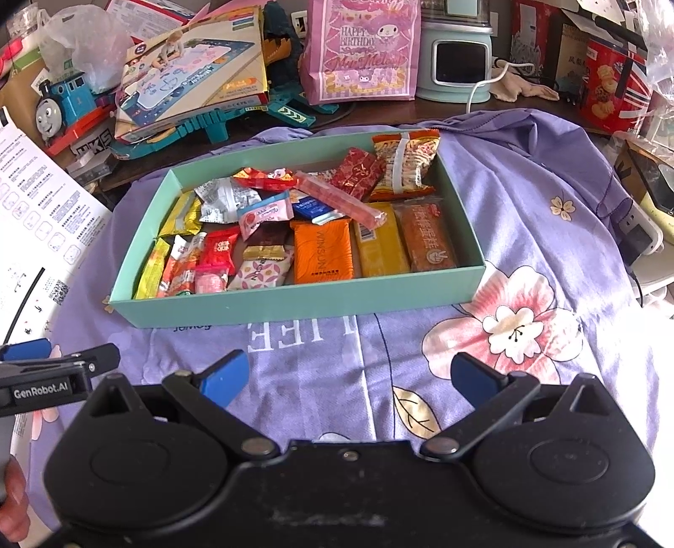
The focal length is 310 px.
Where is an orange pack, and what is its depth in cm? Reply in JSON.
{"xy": [324, 257], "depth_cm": 31.4}
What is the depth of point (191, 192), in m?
0.423
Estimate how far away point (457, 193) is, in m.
0.308
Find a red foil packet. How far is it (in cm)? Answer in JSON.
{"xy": [282, 179], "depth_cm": 37.2}
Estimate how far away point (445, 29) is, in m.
0.420
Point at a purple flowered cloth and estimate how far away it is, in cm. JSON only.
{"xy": [553, 309], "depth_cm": 27.8}
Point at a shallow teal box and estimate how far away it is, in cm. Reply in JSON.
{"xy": [420, 290], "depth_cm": 27.2}
